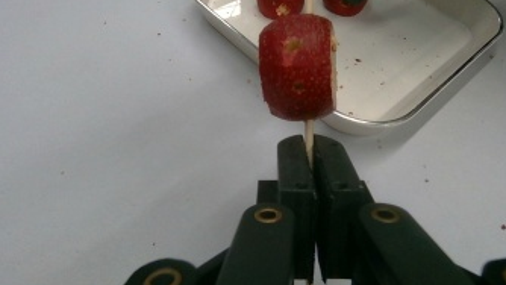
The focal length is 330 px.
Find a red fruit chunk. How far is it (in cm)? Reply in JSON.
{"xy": [299, 67], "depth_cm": 7.5}
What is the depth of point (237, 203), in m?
0.137
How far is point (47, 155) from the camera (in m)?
0.141
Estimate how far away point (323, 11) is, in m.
0.209
